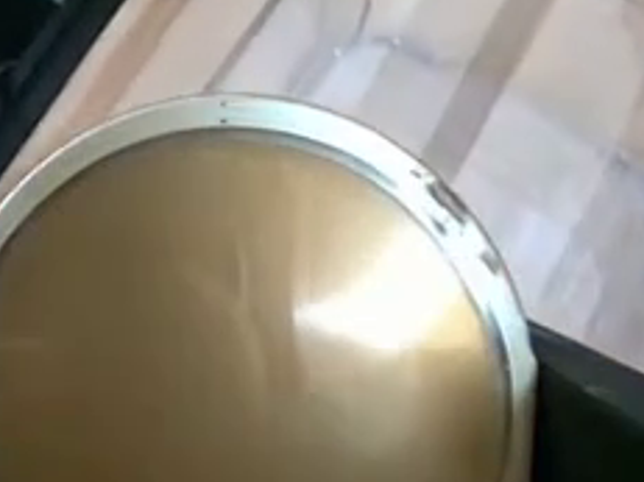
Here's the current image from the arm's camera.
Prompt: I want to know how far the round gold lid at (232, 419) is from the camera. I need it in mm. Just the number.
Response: 84

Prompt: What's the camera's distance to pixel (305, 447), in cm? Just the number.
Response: 8.6

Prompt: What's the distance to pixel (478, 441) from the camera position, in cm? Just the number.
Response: 8.9

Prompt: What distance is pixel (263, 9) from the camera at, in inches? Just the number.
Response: 13.8

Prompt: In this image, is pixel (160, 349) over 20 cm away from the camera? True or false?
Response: false

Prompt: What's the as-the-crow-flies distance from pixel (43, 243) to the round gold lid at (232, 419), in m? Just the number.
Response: 0.024

